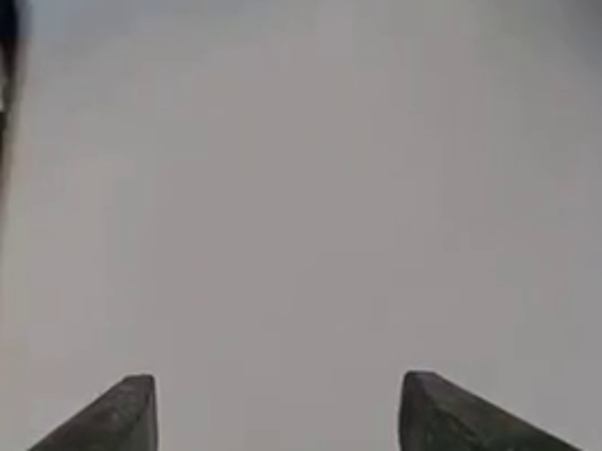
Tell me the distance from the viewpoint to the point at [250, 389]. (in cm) Approximately 30.1 cm.
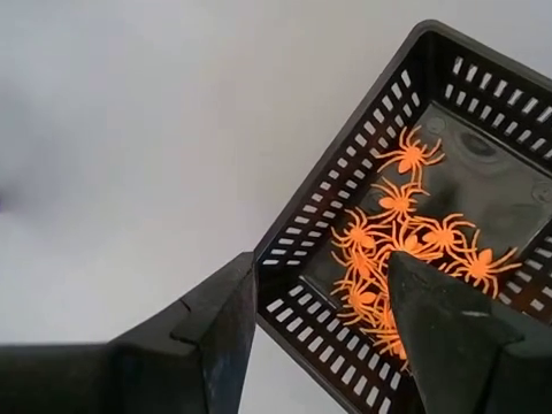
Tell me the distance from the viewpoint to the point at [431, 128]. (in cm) Approximately 19.8 cm.
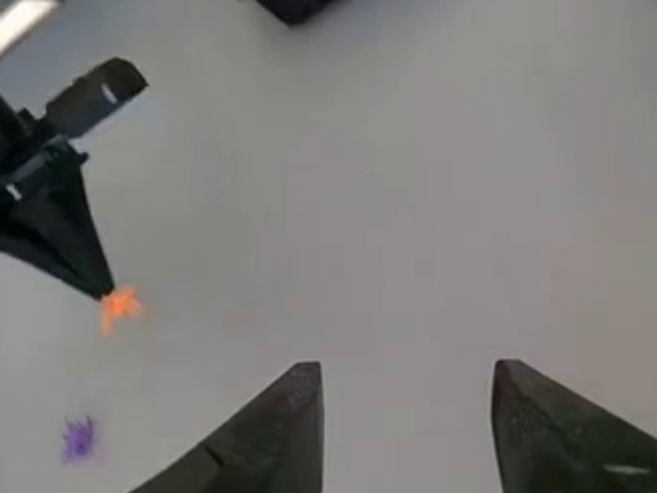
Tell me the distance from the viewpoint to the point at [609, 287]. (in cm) Approximately 28.2 cm.
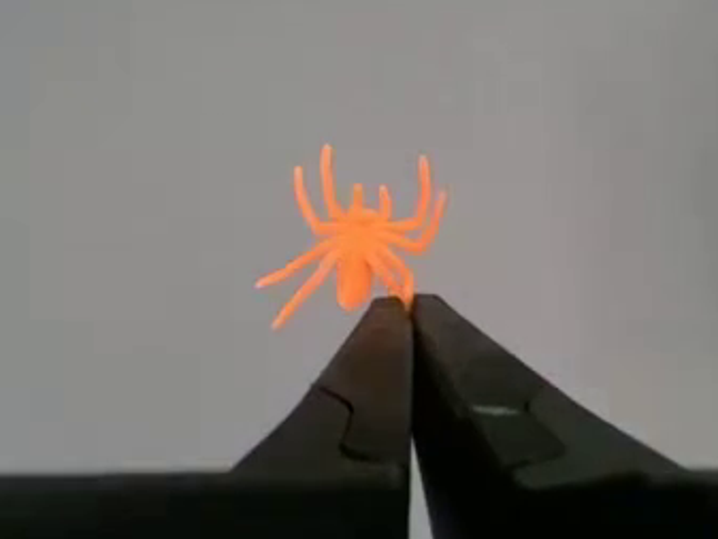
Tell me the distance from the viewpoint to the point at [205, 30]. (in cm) Approximately 26.7 cm.
